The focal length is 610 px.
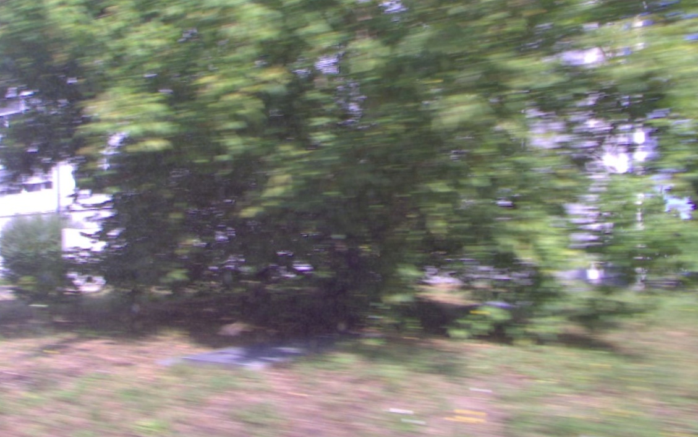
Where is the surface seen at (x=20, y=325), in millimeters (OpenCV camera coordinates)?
(-3846, 1200, 6852)

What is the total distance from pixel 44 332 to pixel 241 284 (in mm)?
2151

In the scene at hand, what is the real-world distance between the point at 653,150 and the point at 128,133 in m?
4.87

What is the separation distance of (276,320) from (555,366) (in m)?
3.13

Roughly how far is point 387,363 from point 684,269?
2.27 m

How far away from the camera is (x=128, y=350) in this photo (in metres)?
4.96

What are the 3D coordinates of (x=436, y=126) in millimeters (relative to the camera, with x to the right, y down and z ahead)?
(526, -534, 3797)

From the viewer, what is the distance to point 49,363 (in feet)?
14.4

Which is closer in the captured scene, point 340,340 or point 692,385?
point 692,385

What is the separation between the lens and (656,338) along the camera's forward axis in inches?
246

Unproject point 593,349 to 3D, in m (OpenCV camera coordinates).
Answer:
(2.19, 1.13, 5.47)

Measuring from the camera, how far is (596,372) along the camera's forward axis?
451 cm

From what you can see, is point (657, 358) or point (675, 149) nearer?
point (657, 358)

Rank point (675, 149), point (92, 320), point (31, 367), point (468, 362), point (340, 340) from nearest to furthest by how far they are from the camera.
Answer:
point (31, 367) → point (468, 362) → point (340, 340) → point (675, 149) → point (92, 320)

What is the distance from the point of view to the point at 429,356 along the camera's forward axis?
16.2 ft

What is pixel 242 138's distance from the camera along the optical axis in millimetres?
6370

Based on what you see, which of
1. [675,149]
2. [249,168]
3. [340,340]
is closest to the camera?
[249,168]

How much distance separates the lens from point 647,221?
4665mm

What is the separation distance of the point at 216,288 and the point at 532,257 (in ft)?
11.3

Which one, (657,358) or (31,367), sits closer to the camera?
(31,367)

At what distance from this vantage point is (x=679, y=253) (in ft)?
15.2

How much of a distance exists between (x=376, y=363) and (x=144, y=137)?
248cm

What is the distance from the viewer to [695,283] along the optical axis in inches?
178
